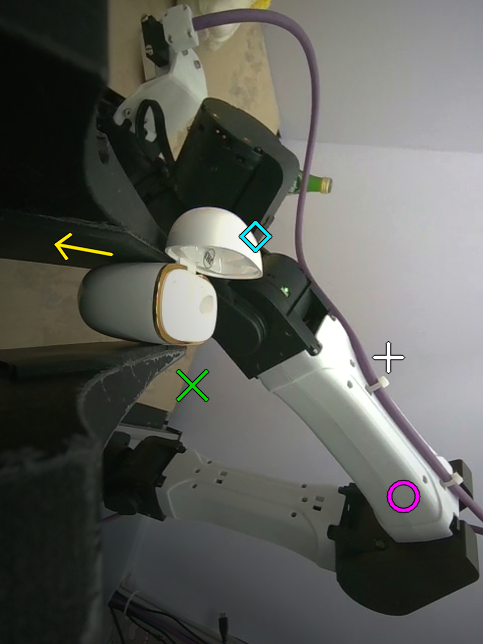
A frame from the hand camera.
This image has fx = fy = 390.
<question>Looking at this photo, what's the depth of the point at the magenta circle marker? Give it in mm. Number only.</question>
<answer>291</answer>
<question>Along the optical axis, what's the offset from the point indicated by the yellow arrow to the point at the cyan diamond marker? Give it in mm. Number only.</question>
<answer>167</answer>
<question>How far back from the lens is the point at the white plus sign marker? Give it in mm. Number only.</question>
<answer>726</answer>
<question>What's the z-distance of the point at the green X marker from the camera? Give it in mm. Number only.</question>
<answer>806</answer>
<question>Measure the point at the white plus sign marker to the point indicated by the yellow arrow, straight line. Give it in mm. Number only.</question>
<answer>718</answer>
